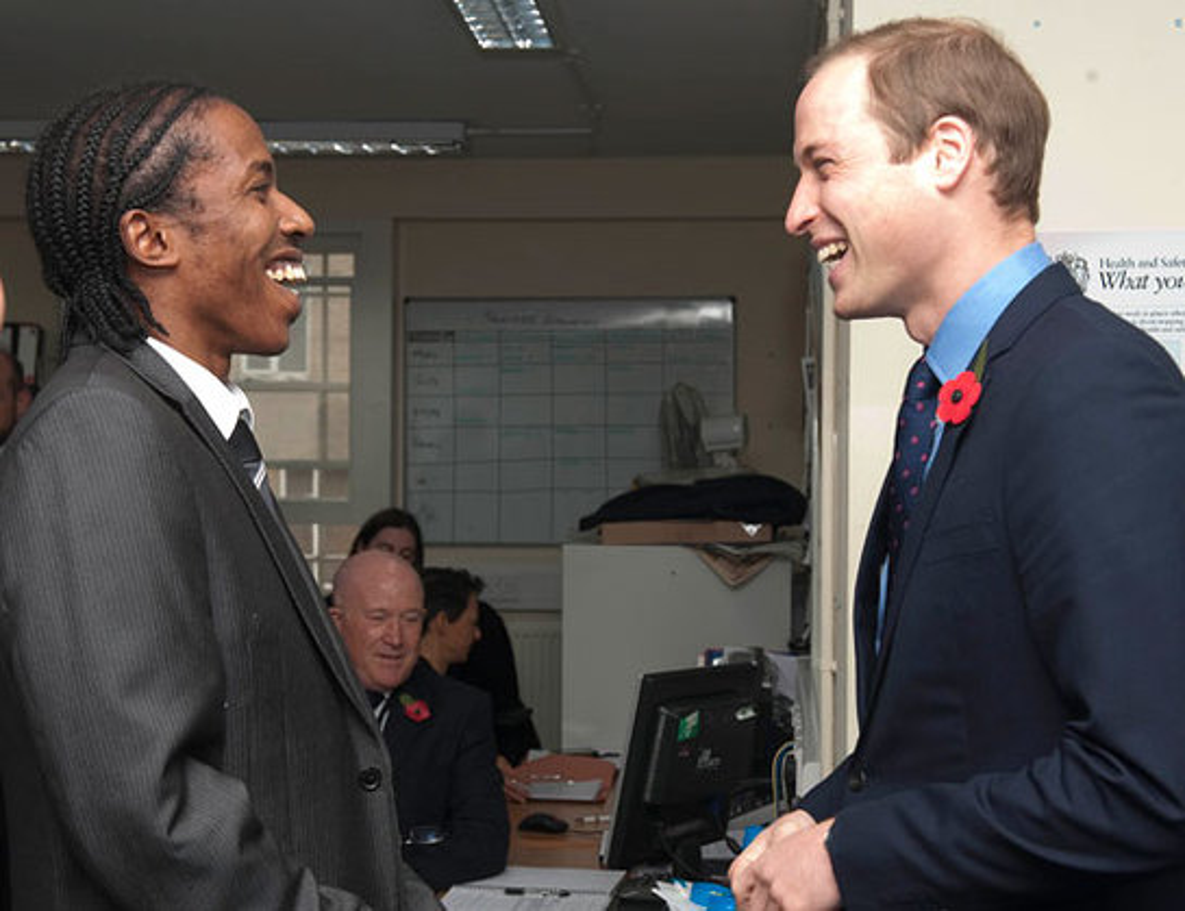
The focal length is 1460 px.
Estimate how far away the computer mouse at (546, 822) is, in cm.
365.8
